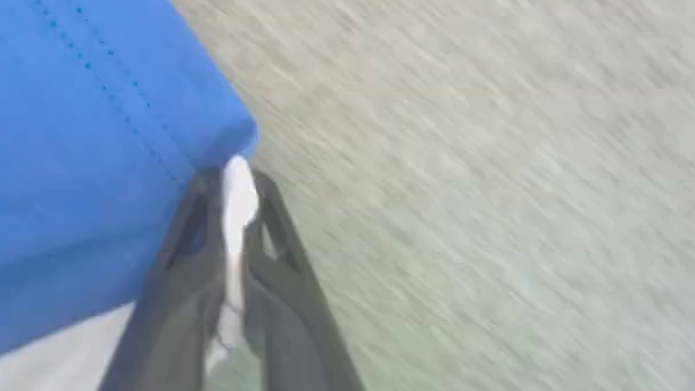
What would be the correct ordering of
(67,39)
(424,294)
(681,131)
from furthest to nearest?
(681,131), (424,294), (67,39)

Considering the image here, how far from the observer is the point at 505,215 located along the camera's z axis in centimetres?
13.2

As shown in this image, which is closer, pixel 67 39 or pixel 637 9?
pixel 67 39

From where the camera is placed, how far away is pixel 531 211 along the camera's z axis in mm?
134

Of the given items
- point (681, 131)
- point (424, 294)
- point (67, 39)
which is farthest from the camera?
point (681, 131)

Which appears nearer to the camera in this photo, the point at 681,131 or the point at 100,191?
the point at 100,191

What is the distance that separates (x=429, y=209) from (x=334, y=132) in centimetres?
2.6

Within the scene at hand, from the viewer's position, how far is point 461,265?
128 millimetres

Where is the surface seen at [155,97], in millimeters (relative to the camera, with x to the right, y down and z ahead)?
(-37, -19, 103)

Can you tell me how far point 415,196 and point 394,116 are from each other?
0.056 ft

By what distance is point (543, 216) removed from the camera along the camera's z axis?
0.135 m

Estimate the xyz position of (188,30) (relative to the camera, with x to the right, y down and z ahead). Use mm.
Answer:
(-30, -32, 104)

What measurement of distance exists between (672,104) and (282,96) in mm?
94

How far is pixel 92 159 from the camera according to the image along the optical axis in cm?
10.1

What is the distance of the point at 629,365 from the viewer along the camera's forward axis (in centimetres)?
14.5

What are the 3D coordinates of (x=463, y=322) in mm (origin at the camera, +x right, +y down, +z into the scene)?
(23, 26, 129)

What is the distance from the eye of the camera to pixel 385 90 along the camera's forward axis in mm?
120

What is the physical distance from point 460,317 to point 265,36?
71 millimetres

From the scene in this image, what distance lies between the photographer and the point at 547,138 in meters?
0.135

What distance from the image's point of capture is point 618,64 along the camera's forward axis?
0.466 ft

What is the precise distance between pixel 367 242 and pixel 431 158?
2.2 cm

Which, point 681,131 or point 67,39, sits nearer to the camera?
point 67,39

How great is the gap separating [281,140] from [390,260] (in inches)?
1.32
